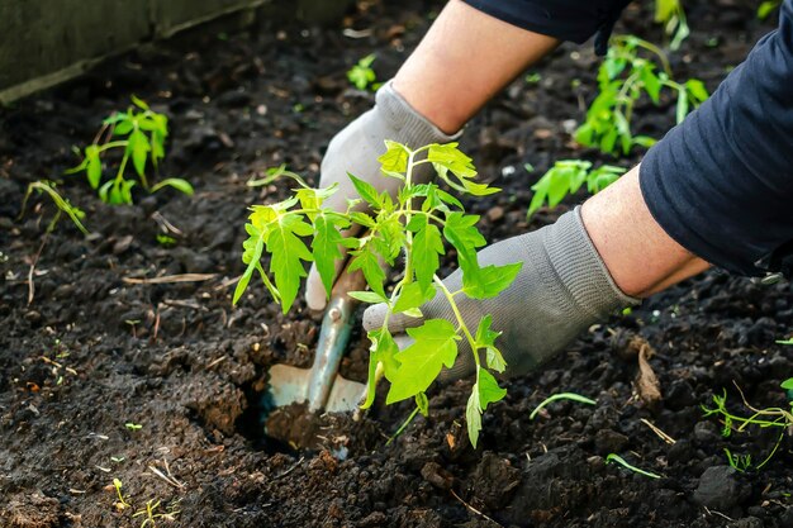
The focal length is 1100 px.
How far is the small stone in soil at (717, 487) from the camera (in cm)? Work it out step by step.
Endpoints: (694, 490), (749, 490)
True size ≈ 9.7 cm
Size in pixels = 749 - 694 = 55 px
Distance from the camera = focal length · true size / size in pixels = 1100 · 9.7 / 55 = 194.0 cm
